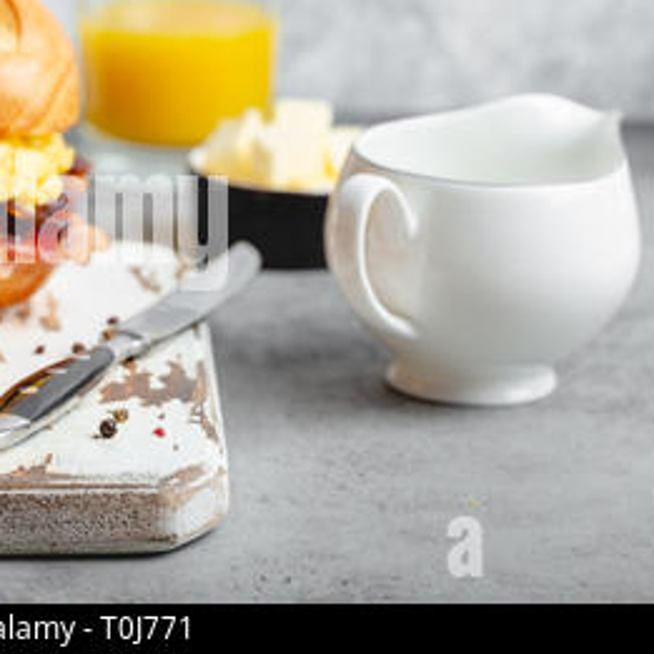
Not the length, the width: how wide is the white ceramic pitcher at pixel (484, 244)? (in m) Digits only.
0.096
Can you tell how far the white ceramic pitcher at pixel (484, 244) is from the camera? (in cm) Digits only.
67.3
